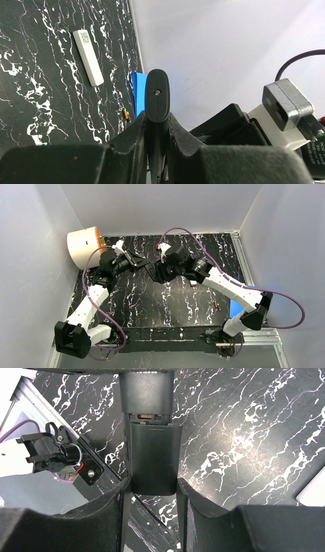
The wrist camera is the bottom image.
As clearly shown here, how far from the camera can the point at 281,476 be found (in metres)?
0.34

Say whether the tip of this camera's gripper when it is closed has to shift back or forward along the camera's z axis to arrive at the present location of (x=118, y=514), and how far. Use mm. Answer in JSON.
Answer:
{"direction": "back", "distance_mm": 48}

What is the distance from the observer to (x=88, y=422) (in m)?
0.47

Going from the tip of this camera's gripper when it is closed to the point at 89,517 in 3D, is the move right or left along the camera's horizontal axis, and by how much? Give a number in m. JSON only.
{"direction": "left", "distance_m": 0.020}

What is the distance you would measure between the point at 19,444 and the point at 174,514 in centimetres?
37.3

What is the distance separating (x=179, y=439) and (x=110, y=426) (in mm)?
370

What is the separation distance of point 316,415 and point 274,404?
0.08 metres

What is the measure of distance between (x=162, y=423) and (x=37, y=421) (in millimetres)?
587

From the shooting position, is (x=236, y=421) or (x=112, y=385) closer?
(x=236, y=421)

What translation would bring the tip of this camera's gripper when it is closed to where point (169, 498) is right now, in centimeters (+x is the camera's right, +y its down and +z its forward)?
(2.3, 7.3, 26.5)

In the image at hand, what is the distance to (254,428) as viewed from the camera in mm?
348

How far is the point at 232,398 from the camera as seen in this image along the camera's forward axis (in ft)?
1.17

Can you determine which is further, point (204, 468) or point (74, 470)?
point (74, 470)

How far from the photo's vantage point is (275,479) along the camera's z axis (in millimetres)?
343

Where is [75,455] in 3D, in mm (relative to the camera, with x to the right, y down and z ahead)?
(-235, -17, 447)

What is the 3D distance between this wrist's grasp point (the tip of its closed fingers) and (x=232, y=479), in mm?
273

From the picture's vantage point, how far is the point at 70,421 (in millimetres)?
490

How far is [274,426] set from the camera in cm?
33.7

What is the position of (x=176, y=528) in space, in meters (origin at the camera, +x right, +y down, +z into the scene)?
(0.035, 0.167, 0.413)

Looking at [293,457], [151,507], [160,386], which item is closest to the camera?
[160,386]

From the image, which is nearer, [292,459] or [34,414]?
[292,459]

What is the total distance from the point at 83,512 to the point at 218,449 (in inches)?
13.52

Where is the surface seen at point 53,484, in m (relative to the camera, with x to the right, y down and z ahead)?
(-0.351, 0.075, 0.531)

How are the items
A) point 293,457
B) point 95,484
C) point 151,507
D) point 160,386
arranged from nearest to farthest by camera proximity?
point 160,386
point 293,457
point 151,507
point 95,484

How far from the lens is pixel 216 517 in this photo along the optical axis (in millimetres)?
46

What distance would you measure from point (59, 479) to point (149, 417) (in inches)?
20.26

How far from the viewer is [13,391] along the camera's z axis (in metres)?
0.55
